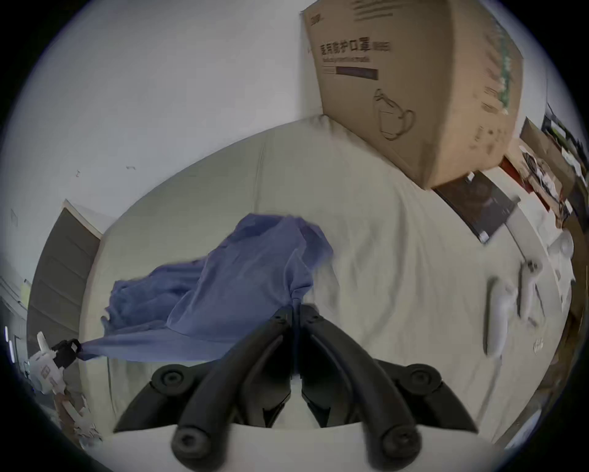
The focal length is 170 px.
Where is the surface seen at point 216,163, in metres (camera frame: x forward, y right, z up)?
(0.568, -0.289, 0.270)

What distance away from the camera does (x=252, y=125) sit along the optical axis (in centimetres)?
62.6

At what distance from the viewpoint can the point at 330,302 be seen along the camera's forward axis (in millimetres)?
224

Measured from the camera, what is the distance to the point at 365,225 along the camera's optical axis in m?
0.281

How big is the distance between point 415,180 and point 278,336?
0.405 meters

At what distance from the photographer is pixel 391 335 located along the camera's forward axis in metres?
0.179

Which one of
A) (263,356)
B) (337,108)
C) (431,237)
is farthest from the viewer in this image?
(337,108)

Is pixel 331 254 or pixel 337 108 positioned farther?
pixel 337 108

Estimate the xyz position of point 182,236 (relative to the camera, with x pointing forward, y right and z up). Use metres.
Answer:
(0.377, -0.276, -0.001)

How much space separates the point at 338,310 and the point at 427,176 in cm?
31.9

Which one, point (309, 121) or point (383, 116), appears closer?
point (383, 116)

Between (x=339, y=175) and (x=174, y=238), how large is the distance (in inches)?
17.18

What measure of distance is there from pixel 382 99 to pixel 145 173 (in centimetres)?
95.4

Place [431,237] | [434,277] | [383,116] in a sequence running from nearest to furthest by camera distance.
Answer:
[434,277]
[431,237]
[383,116]

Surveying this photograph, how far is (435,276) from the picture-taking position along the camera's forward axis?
20.3 cm

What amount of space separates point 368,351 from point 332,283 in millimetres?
108

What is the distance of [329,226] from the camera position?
29.6 cm

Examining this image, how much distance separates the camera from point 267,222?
329 mm

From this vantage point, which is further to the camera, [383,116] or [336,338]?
[383,116]

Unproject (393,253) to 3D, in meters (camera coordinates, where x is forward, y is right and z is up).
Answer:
(0.242, 0.154, -0.026)

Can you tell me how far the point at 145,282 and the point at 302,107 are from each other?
0.828 meters

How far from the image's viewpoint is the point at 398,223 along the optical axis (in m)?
0.268

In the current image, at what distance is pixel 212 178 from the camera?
0.502 m
